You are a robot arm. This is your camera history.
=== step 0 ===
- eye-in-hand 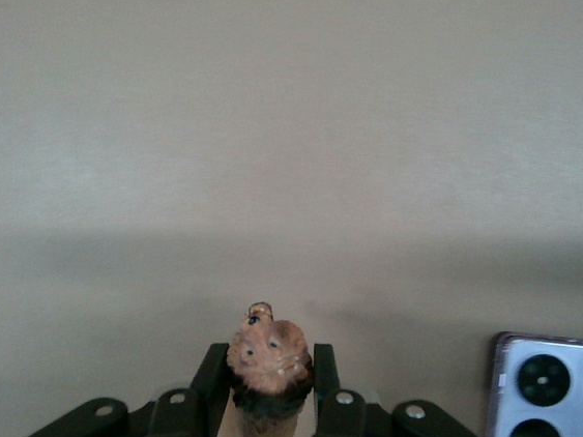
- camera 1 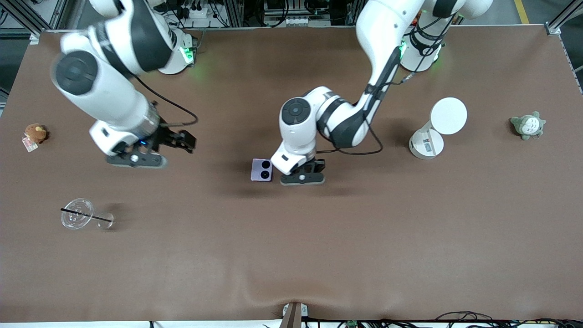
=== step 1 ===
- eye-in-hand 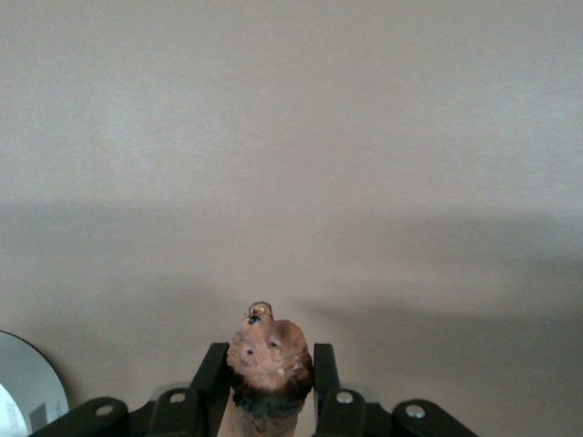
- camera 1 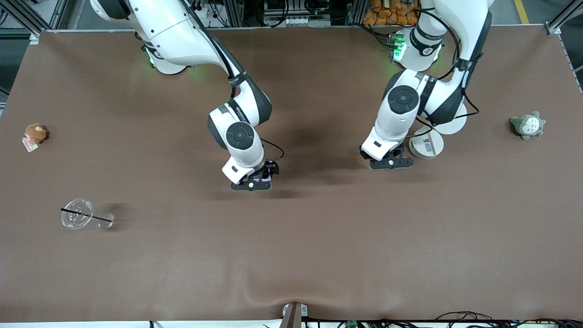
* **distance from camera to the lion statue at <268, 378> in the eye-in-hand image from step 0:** 13.3 cm
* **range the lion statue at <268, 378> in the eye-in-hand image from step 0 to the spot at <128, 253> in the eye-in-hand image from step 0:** 17.2 cm
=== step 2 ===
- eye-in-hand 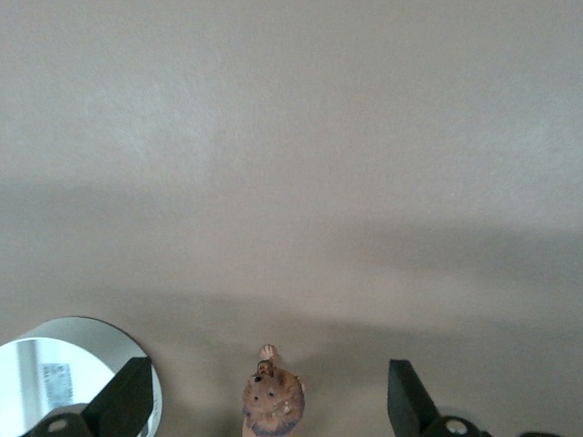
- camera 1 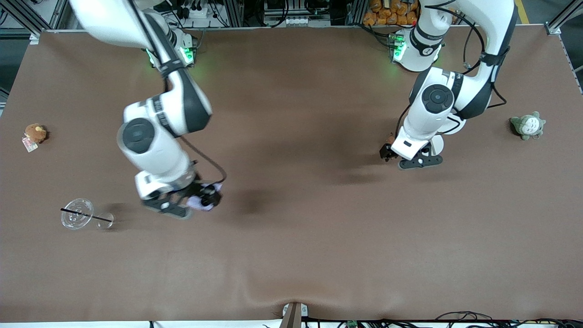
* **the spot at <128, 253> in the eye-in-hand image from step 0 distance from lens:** 26.9 cm
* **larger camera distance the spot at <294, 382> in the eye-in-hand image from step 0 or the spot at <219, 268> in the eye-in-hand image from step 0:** The spot at <219, 268> in the eye-in-hand image from step 0
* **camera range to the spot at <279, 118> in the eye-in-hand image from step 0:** 25.9 cm
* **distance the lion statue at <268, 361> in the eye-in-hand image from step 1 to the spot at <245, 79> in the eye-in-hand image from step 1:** 17.2 cm
